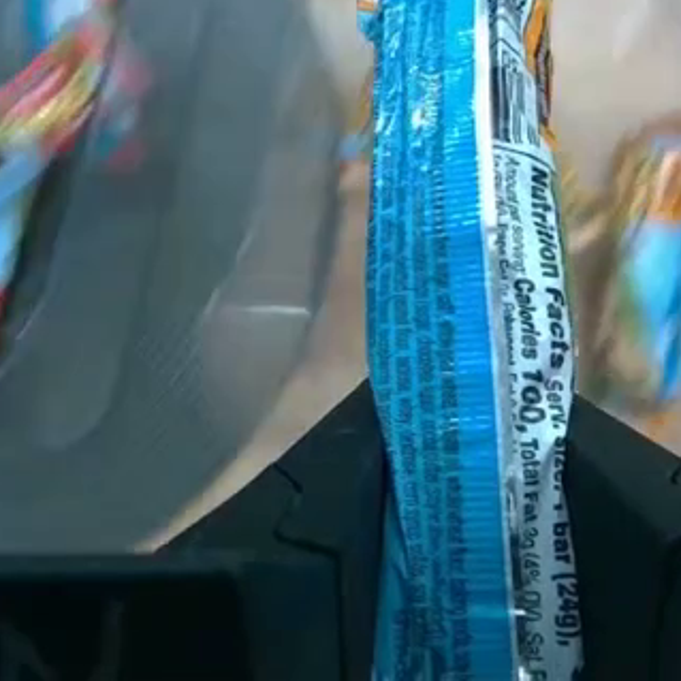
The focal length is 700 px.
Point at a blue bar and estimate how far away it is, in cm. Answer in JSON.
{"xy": [460, 278], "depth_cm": 8.4}
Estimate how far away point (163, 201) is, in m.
0.308
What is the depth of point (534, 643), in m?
0.077
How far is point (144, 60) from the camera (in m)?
0.322
